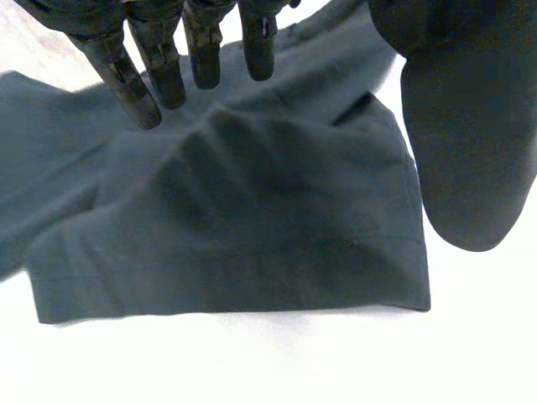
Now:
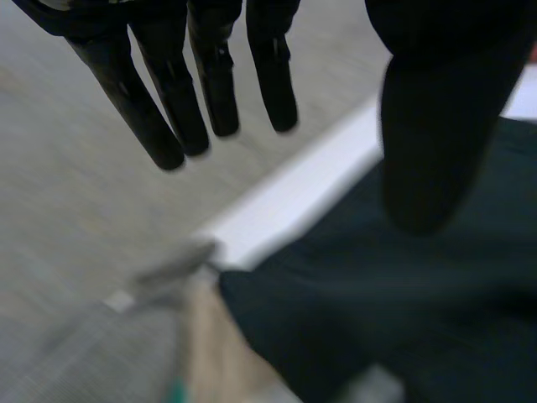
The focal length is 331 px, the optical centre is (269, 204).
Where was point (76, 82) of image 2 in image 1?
out of view
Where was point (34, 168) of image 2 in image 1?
out of view
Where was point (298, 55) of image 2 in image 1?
out of view
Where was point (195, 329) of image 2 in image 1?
out of view
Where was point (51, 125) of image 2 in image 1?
out of view
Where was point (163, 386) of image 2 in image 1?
out of view
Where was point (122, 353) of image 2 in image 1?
out of view
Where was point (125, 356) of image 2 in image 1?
out of view
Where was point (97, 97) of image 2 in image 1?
out of view
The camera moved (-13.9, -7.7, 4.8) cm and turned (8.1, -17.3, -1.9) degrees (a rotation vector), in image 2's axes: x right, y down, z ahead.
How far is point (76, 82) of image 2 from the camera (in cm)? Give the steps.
Same point in image 1: out of view, so can't triangulate
Estimated depth ≈ 55.7 cm
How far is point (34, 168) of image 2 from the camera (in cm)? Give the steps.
Same point in image 1: out of view, so can't triangulate
Estimated depth ≈ 56.3 cm
